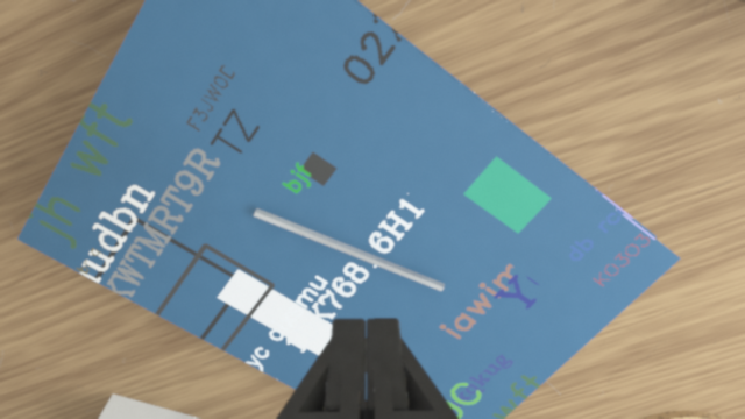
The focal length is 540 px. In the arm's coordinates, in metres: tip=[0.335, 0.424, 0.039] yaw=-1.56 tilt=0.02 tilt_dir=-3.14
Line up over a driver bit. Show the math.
Driver bit: pixel (347, 249)
Going straight down, the gripper lands at: (364, 225)
Error right in the picture: about -0.006 m
Error up in the picture: about -0.008 m
Picture right, in the arm's axes = (cos(yaw), sin(yaw)) = (cos(-1.56), sin(-1.56)) = (0.011, -1.000)
Picture up, in the arm's axes = (-sin(yaw), cos(yaw)) = (1.000, 0.011)
Move = error right * picture right + error up * picture up = -0.006 * (0.011, -1.000) + (-0.008) * (1.000, 0.011) = (-0.008, 0.006) m
New position = tip + move = (0.335, 0.424) + (-0.008, 0.006) = (0.327, 0.430) m
Length of the move = sqrt((-0.008)^2 + 0.006^2) = 0.010 m
Already lined up (within 0.02 m)? 0.010 < 0.02, so yes
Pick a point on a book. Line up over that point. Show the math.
Book: pixel (343, 174)
Going straight down, the gripper lands at: (364, 225)
Error right in the picture: about -0.007 m
Error up in the picture: about 0.019 m
Picture right, in the arm's axes = (cos(yaw), sin(yaw)) = (cos(-1.56), sin(-1.56)) = (0.011, -1.000)
Picture up, in the arm's axes = (-sin(yaw), cos(yaw)) = (1.000, 0.011)
Move = error right * picture right + error up * picture up = -0.007 * (0.011, -1.000) + 0.019 * (1.000, 0.011) = (0.019, 0.007) m
New position = tip + move = (0.335, 0.424) + (0.019, 0.007) = (0.354, 0.431) m
Length of the move = sqrt(0.019^2 + 0.007^2) = 0.02025 m
Already lined up (within 0.02 m)? 0.02025 >= 0.02, so no
